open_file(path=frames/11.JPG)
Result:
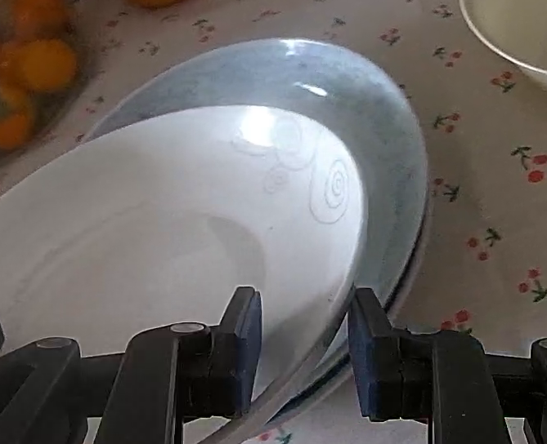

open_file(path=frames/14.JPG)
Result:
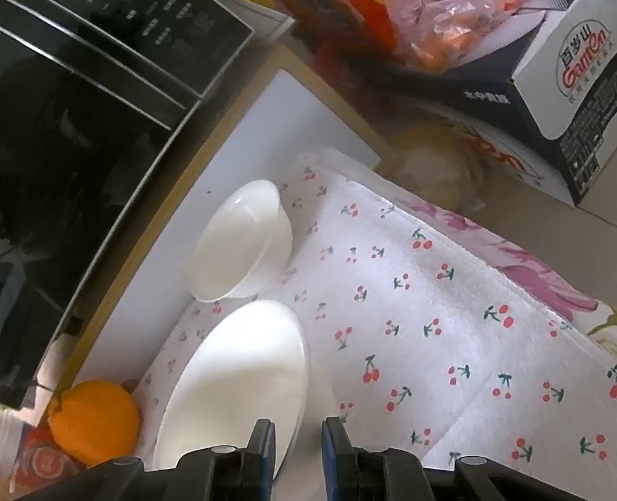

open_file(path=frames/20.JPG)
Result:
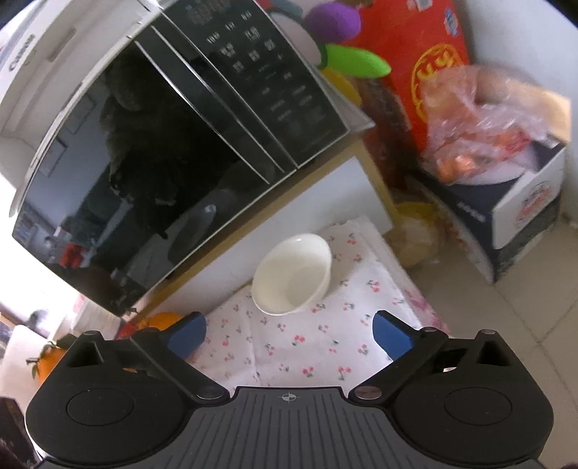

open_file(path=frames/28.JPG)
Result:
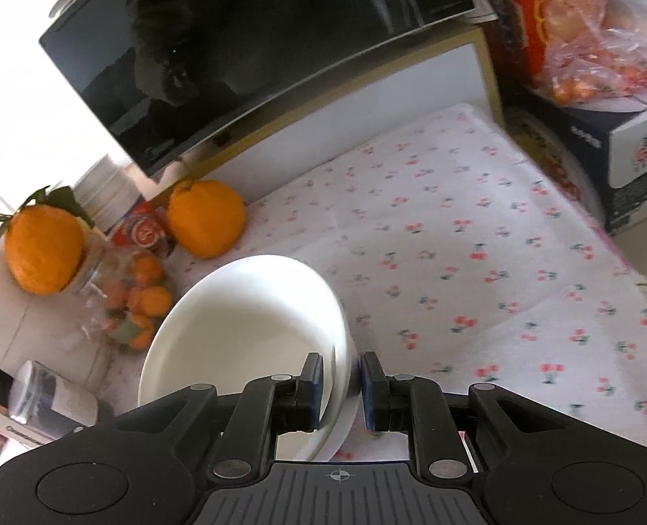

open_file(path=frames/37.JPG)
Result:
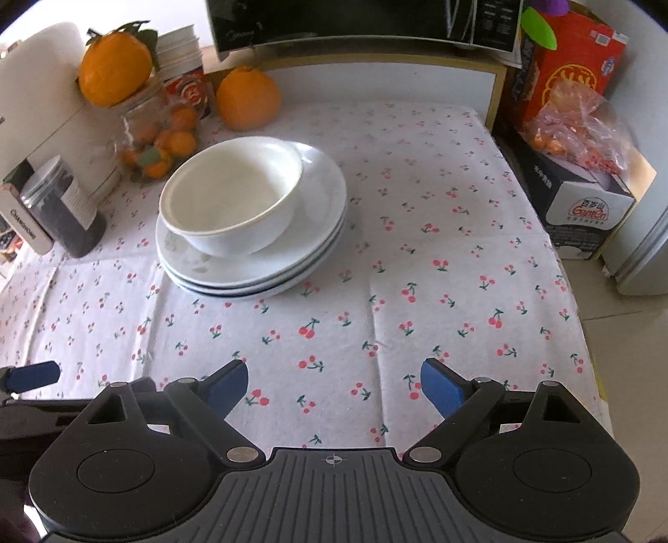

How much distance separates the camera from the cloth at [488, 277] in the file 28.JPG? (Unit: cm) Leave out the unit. 26.8
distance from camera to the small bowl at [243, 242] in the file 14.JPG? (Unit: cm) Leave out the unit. 42.3
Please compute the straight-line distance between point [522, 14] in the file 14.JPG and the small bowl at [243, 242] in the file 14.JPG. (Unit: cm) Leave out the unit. 42.0
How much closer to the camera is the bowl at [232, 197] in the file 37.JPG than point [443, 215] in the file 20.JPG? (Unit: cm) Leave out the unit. 26.6
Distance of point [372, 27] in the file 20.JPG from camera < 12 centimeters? Nope
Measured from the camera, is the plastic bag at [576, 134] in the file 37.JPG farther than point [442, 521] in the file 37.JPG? Yep
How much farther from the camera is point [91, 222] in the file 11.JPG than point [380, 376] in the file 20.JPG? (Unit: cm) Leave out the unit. 13.7
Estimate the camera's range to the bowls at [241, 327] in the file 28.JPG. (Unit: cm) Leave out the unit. 17.6
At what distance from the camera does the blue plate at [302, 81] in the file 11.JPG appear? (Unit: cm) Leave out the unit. 26.3
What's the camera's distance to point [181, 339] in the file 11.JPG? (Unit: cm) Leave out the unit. 9.6
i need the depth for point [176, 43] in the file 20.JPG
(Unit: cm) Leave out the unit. 18.7
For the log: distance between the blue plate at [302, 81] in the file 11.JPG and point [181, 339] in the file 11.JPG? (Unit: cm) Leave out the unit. 18.8
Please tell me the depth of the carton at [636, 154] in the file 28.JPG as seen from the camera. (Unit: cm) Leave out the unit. 40.2
